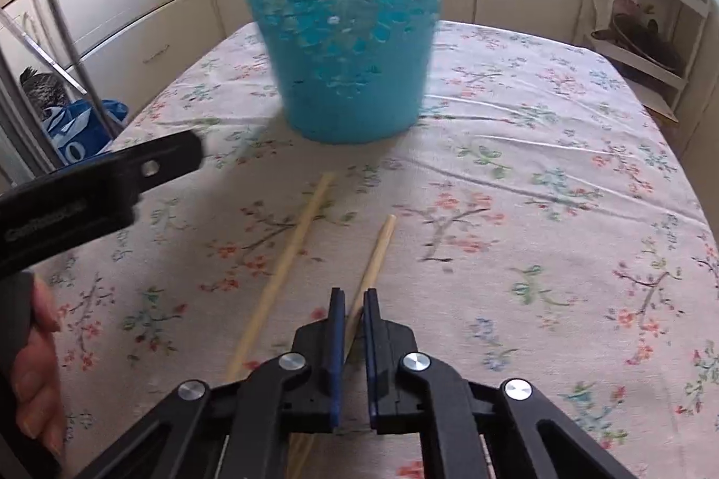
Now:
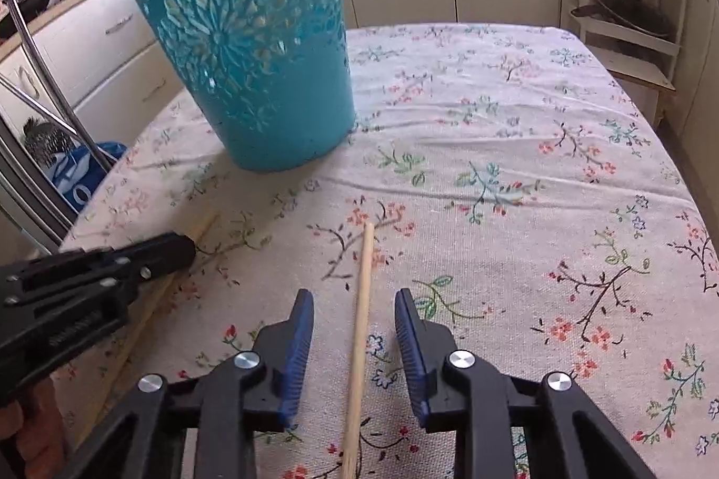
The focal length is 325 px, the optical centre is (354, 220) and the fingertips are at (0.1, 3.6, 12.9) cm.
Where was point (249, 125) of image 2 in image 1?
[338, 89]
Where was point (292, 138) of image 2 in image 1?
[376, 112]
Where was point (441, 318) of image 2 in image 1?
[538, 304]
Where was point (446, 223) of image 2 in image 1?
[529, 217]
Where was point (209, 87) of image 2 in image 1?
[306, 39]
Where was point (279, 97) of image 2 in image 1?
[379, 66]
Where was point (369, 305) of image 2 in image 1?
[472, 289]
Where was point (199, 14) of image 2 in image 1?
out of view
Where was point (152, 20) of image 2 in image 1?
out of view
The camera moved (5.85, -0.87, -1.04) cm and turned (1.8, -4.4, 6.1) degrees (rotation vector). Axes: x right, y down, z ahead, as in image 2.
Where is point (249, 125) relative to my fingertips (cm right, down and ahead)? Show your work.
Match in image 1: (338, 89)
Lens distortion: small
Corrected for the turn = (338, 89) rotated by (-1.8, 4.4, -6.1) degrees = (350, 102)
Parallax in x = 350 − 249 = 101 px
Pixels from centre = 350 − 354 = -4 px
Depth = (focal length × move right − pixels from centre × move ahead) / parallax = (325 × 5.85 − (-4) × (-1.04)) / 101 = (1901.25 − 4.16) / 101 = 1897.09 / 101 = 18.8 cm
Right of the camera ≈ -6.5 cm
Down from the camera ≈ -5.9 cm
From the fingertips = (right, down, depth) − fingertips = (-6.5, -5.9, 18.8) − (0.1, 3.6, 12.9) = (-6.6, -9.5, 5.9) cm
Would the fingertips close on that exact spot? no
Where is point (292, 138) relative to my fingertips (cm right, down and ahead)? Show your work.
Match in image 1: (376, 112)
Lens distortion: small
Corrected for the turn = (376, 112) rotated by (-1.8, 4.4, -6.1) degrees = (390, 119)
Parallax in x = 390 − 292 = 98 px
Pixels from centre = 390 − 354 = 36 px
Depth = (focal length × move right − pixels from centre × move ahead) / parallax = (325 × 5.85 − 36 × (-1.04)) / 98 = (1901.25 − (-37.44)) / 98 = 1938.69 / 98 = 19.8 cm
Right of the camera ≈ -3.9 cm
Down from the camera ≈ -5.2 cm
From the fingertips = (right, down, depth) − fingertips = (-3.9, -5.2, 19.8) − (0.1, 3.6, 12.9) = (-4.0, -8.8, 6.9) cm
Would the fingertips close on that exact spot? no
